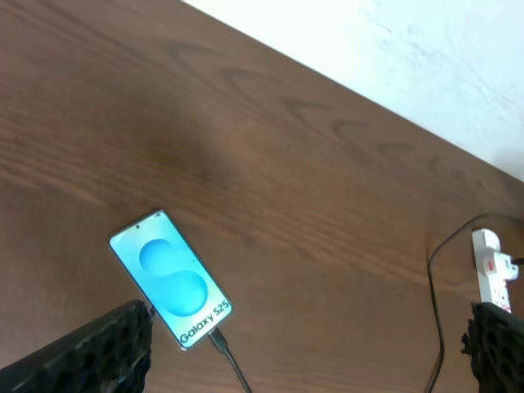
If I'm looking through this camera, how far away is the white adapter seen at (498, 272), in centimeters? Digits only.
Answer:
65.2
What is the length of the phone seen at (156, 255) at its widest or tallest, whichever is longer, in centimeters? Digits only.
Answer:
14.7
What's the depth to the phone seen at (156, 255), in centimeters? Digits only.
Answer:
38.8
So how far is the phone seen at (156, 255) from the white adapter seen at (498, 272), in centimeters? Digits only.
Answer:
58.6
